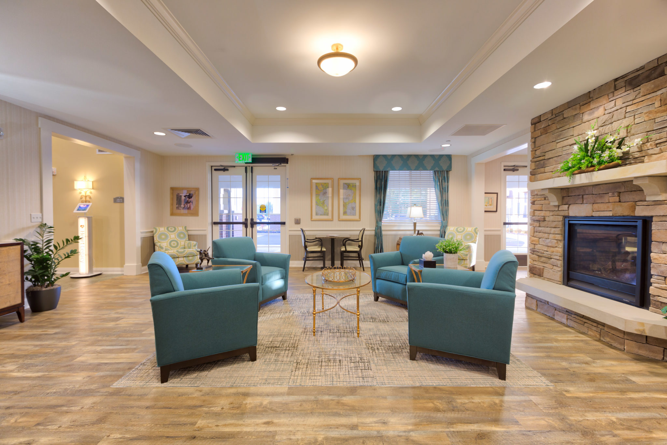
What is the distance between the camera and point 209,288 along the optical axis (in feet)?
7.07

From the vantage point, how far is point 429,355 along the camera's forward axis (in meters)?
2.49

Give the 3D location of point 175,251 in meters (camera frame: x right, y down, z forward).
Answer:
(-3.25, 0.60, 5.88)

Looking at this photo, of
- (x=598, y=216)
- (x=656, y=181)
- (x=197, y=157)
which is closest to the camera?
(x=656, y=181)

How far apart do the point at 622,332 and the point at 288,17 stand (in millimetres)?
4108

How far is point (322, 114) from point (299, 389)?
429 cm

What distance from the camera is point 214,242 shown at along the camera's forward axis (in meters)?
3.87

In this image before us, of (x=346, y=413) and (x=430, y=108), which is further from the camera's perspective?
(x=430, y=108)

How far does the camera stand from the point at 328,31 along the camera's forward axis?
268 cm

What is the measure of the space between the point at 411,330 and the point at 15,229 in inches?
191

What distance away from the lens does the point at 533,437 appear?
158 centimetres

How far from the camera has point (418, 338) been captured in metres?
2.34

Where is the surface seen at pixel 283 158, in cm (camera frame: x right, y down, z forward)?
(-112, -143, 644)

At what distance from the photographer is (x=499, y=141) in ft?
17.3

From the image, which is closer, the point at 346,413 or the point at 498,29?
the point at 346,413

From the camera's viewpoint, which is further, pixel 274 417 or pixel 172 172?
pixel 172 172

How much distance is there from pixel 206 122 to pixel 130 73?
1.48m

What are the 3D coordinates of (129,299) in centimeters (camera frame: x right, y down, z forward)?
(-293, 111, 412)

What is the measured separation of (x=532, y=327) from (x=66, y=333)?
491 cm

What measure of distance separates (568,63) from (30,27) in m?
4.27

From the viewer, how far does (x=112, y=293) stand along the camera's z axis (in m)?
4.41

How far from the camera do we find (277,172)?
6.69m

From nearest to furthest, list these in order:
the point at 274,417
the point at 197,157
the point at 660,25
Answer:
1. the point at 274,417
2. the point at 660,25
3. the point at 197,157
